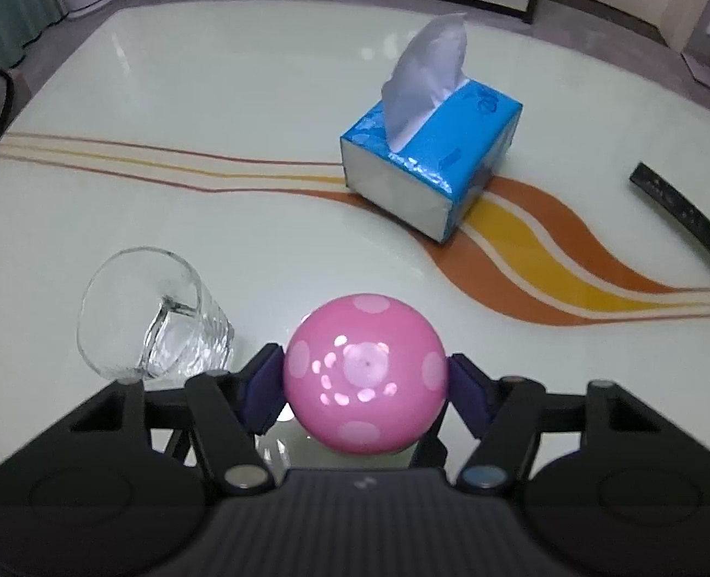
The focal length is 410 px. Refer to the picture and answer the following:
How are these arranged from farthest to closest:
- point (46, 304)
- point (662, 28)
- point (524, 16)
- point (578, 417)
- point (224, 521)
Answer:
1. point (662, 28)
2. point (524, 16)
3. point (46, 304)
4. point (578, 417)
5. point (224, 521)

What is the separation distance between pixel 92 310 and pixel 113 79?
422mm

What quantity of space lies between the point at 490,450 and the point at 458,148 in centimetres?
24.8

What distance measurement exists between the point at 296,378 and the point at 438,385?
1.82 inches

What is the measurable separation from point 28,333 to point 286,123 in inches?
13.28

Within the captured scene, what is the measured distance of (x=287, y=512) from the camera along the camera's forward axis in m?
0.050

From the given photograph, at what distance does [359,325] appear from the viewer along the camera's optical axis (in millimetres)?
132

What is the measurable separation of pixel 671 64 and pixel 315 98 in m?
2.068

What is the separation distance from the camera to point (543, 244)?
32.5 cm

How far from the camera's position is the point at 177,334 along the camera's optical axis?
0.293 m

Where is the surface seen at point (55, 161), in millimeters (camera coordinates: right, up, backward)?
(-369, 149, -377)

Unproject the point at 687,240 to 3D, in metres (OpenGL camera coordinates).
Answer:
(0.366, 0.048, -0.335)

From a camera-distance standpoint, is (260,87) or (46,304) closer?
(46,304)

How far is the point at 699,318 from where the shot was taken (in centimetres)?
29.5

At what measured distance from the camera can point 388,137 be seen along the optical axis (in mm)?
264

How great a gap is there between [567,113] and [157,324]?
1.565 feet

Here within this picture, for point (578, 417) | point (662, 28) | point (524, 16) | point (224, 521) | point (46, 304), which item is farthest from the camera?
point (662, 28)

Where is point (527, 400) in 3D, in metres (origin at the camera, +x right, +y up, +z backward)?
(0.039, -0.026, -0.084)

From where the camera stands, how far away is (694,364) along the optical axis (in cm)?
27.8

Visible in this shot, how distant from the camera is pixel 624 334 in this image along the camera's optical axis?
0.958 feet

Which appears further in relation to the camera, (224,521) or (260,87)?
(260,87)

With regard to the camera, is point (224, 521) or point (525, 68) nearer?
point (224, 521)

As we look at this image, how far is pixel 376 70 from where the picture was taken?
432mm
